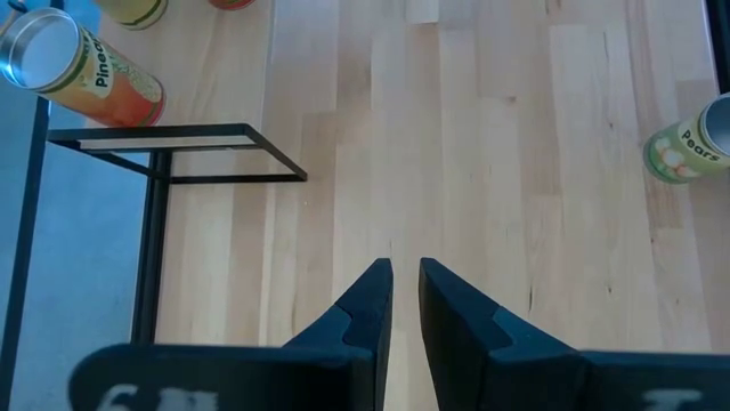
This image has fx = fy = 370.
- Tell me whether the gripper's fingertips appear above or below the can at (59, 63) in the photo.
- In the photo, the gripper's fingertips are below the can at (59, 63).
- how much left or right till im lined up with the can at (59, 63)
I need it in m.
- Maybe 0.251m to the left.
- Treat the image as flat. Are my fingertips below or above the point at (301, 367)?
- In the image, the fingertips are above the point at (301, 367).
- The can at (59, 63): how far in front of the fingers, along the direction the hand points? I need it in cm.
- I'd say 20.8cm.
